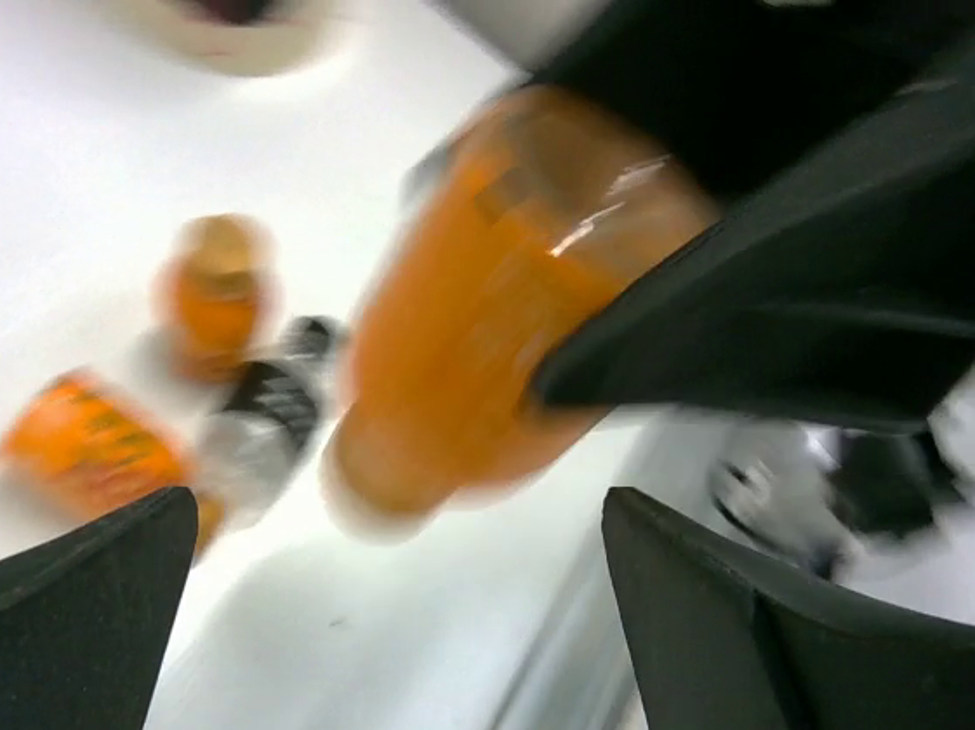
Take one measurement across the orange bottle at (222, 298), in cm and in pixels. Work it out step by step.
Actual size: about 5.4 cm
Opposite edges: (165, 296), (262, 300)
Size in the image = sqrt((262 - 165)^2 + (300 - 296)^2) = 97 px
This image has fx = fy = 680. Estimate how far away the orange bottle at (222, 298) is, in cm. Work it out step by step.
Distance = focal length * actual size / size in the image = 680 * 5.4 / 97 = 37.9 cm
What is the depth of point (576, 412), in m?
0.122
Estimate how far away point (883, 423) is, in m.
0.132
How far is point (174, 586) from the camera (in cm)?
14.0
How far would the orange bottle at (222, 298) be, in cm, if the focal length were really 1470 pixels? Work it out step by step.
Distance = focal length * actual size / size in the image = 1470 * 5.4 / 97 = 81.8 cm
